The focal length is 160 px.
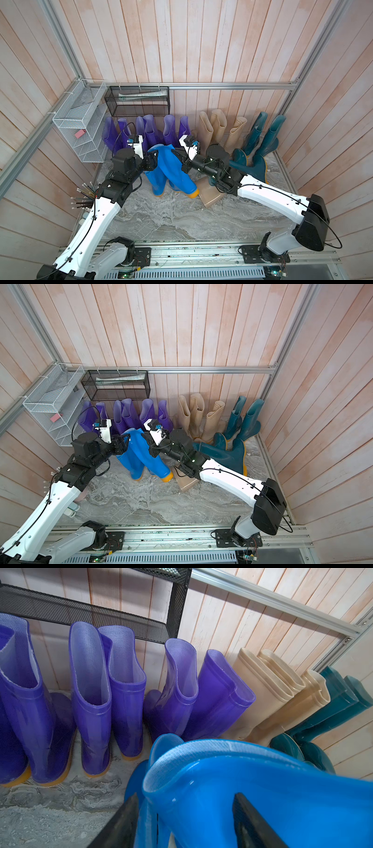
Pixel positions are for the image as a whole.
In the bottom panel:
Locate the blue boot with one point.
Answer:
(281,798)

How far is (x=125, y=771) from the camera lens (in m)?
0.383

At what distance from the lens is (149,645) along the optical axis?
479 mm

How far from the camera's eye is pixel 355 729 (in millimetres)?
605

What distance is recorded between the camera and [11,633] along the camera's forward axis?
0.204m

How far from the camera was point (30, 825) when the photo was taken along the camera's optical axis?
0.278 meters

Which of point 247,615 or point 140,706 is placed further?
point 247,615

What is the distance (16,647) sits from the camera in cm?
20.2

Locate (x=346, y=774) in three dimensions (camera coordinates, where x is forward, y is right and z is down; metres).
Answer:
(0.630, 0.645, 0.250)

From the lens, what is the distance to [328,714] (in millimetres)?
456

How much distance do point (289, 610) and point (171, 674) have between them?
1.442ft

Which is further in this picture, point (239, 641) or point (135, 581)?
point (239, 641)

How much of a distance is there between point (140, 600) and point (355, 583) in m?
0.656

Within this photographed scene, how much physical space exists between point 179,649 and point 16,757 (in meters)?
0.358

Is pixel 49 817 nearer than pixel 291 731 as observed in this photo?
Yes

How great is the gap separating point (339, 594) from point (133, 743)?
2.456 feet

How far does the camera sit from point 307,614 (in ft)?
1.638

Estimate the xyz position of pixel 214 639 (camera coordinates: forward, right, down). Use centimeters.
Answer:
(52.1, 9.1, -21.0)
